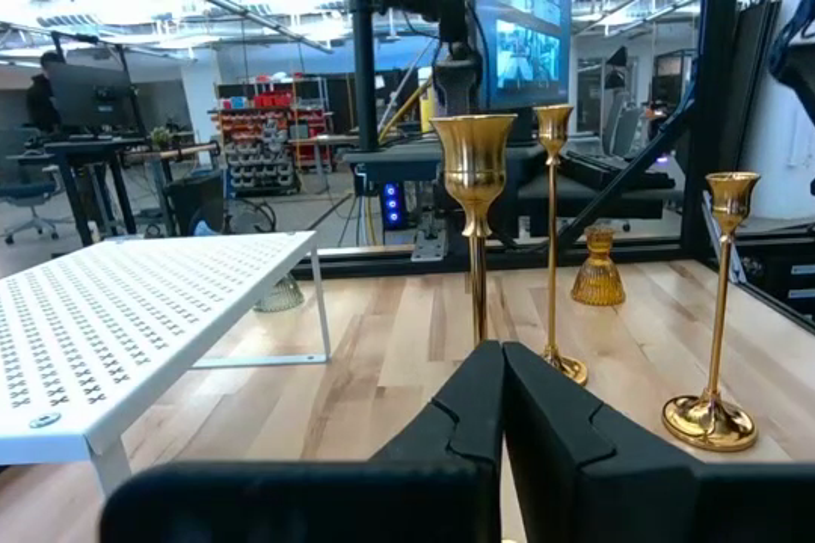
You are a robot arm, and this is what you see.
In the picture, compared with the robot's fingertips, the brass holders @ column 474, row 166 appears higher.
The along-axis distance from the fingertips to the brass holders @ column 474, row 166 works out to 91 millimeters.
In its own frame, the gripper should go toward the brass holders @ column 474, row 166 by 4 millimeters to the left and 31 millimeters up.
